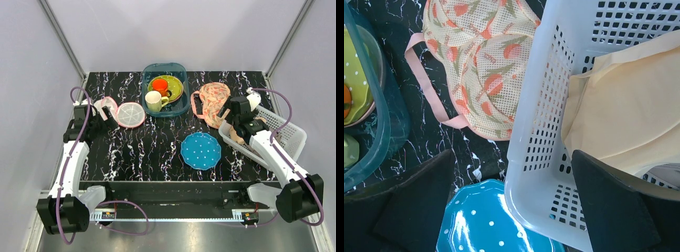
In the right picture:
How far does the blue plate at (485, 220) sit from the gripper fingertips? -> 212 millimetres
